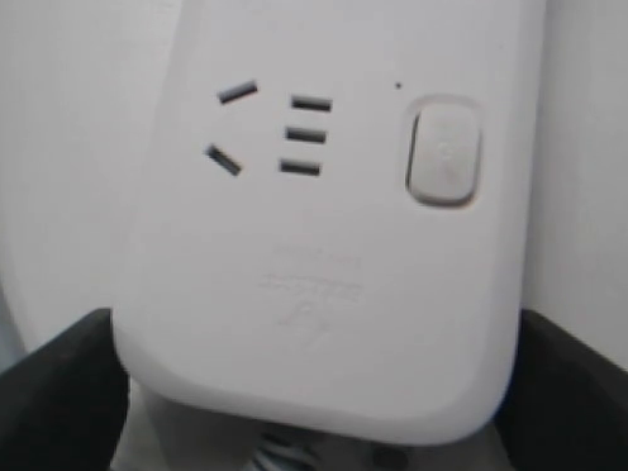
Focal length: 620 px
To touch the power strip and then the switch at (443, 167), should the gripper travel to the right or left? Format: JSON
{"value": "right"}
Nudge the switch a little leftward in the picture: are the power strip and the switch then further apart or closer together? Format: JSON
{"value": "closer together"}
